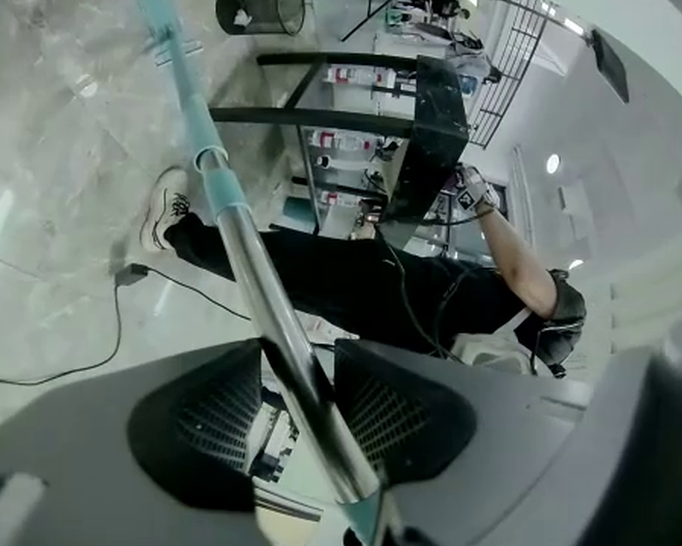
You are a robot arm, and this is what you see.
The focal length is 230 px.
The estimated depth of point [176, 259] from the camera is 739 mm.
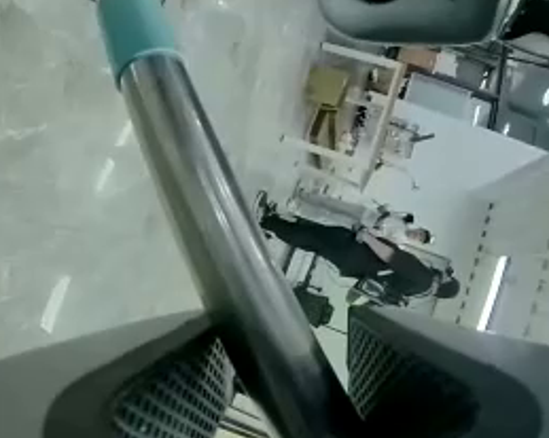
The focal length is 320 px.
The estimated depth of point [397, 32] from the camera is 690 mm.
